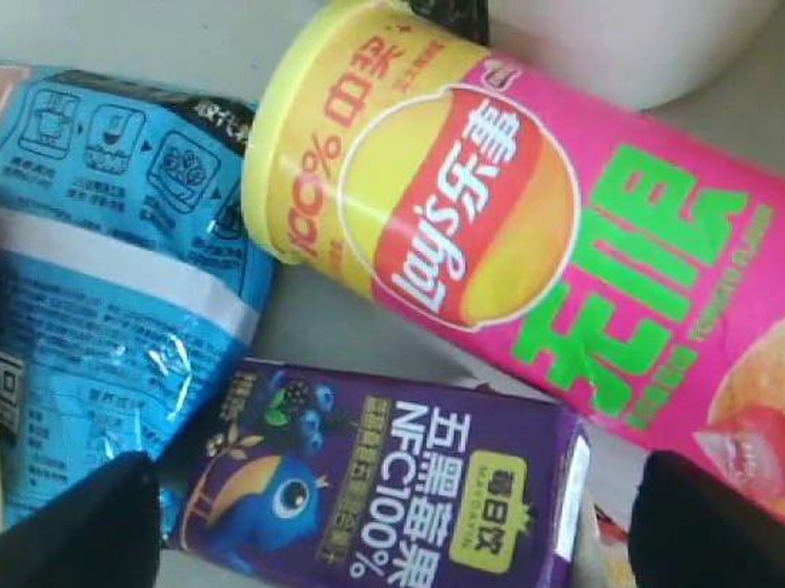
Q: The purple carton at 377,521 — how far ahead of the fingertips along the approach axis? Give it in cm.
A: Around 2.1 centimetres forward.
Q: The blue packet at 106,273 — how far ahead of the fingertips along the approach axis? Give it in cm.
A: Around 6.3 centimetres forward.
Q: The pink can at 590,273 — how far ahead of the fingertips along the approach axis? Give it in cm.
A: Around 2.5 centimetres forward.
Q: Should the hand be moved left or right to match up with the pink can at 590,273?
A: That's right.
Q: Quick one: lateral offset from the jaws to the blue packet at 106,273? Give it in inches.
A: Just about 2.8 inches left.
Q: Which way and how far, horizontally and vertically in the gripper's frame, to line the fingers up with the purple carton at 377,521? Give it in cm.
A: Shift 0.4 centimetres left and 2.1 centimetres down.
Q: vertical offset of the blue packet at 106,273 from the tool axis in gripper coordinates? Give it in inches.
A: It's 0.8 inches up in the gripper's frame.
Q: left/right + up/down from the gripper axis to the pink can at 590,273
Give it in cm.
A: Go 3.6 centimetres right and 3.3 centimetres up.
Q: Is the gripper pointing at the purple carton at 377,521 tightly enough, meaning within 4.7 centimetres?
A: Yes
